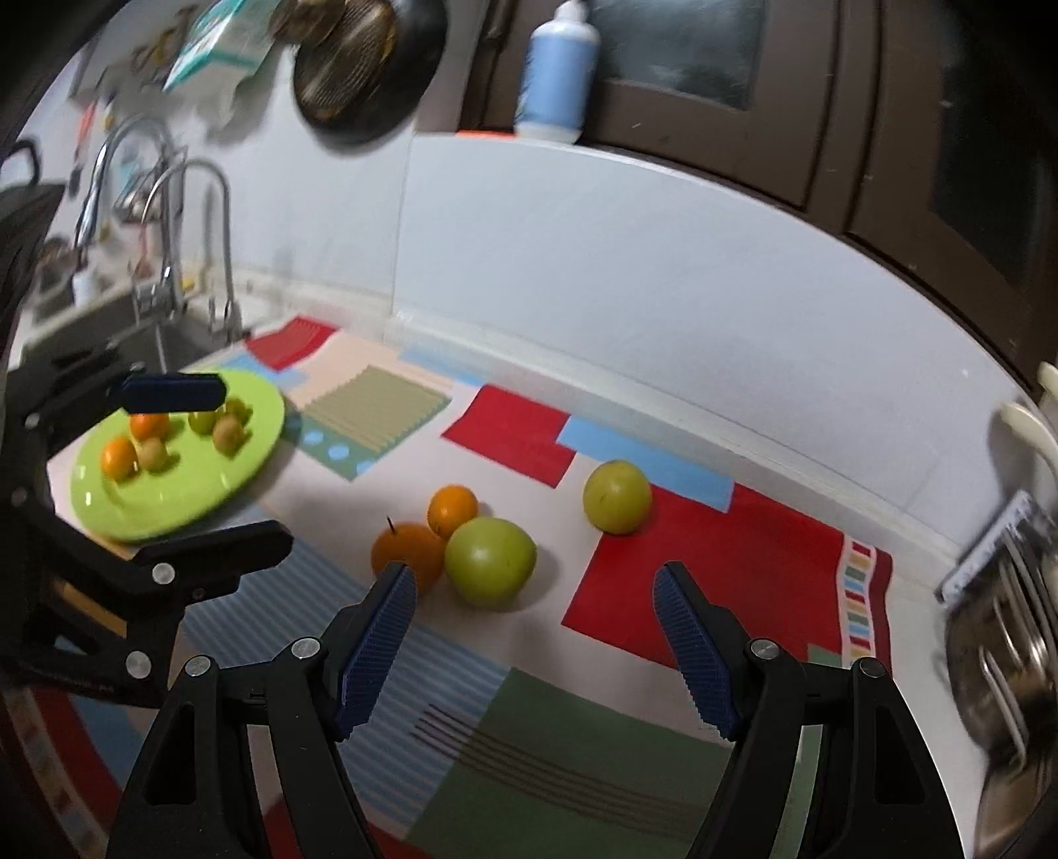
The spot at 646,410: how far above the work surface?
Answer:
0.040 m
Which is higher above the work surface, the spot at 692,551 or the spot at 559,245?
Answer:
the spot at 559,245
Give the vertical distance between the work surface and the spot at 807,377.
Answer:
0.124 m
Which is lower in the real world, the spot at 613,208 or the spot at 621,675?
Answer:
the spot at 621,675
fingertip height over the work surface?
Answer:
0.097 m
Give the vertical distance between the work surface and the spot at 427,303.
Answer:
0.063 m
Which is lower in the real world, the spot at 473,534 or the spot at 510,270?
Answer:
the spot at 473,534
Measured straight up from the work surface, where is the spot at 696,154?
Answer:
0.274 m
